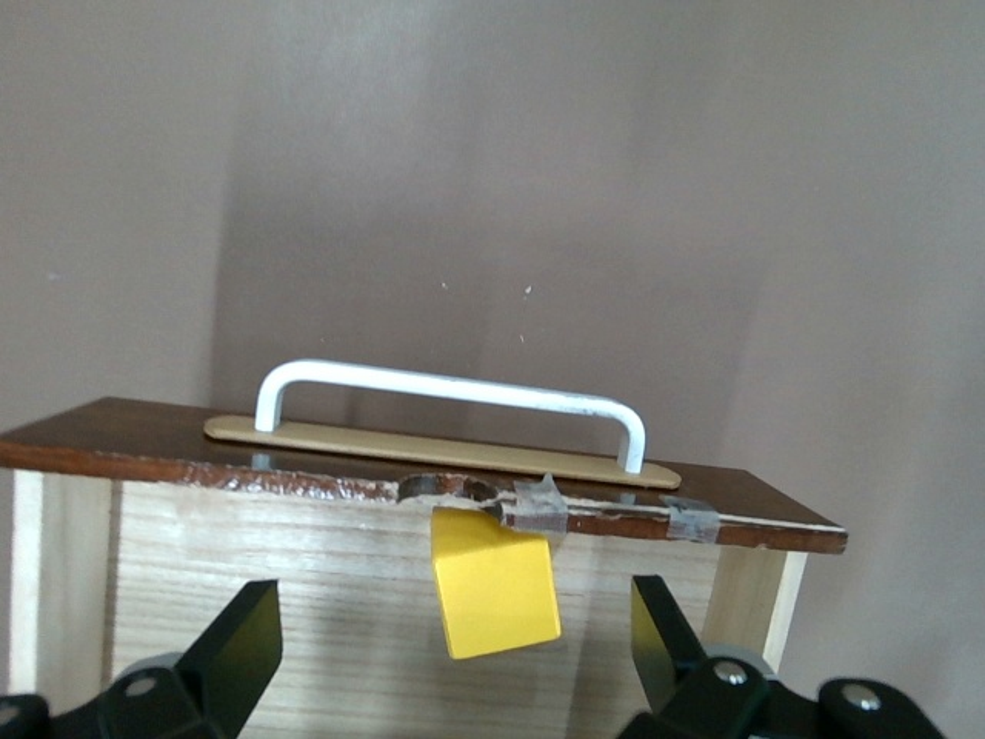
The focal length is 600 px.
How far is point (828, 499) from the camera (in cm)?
44.7
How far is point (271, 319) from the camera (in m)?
0.373
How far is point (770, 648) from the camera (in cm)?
26.2
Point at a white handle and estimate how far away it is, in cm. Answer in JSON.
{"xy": [302, 370], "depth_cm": 23.5}
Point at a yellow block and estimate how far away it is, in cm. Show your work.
Pixel: (494, 576)
Endpoints: (437, 585), (551, 568)
Size in the image = √((551 - 437)² + (585 - 568)²) = 115 px
Physical size ≈ 4.6 cm
Distance from the camera = focal length × physical size / size in the image = 600 × 4.6 / 115 = 24.0 cm
